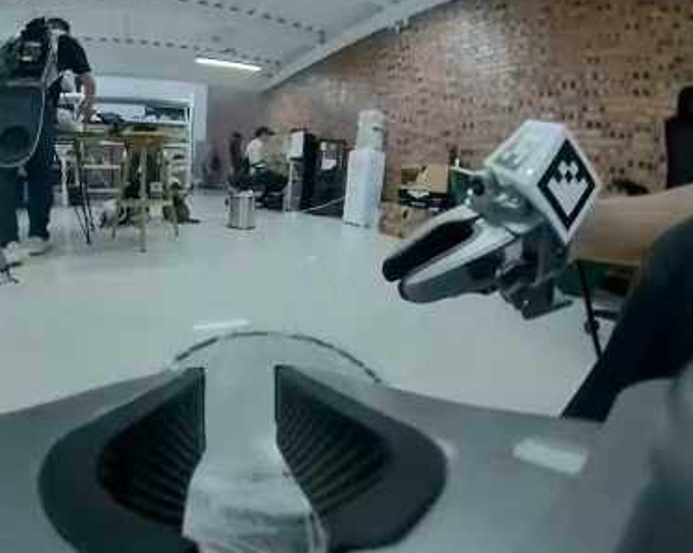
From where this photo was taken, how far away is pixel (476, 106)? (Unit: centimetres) About 238.0 cm
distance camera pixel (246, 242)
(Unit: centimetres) About 187.9 cm
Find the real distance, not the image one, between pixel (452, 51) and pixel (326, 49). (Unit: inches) About 85.4 in
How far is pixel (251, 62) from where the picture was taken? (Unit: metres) About 4.022 m
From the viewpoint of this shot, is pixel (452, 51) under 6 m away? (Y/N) Y
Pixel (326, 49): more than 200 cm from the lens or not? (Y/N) Y
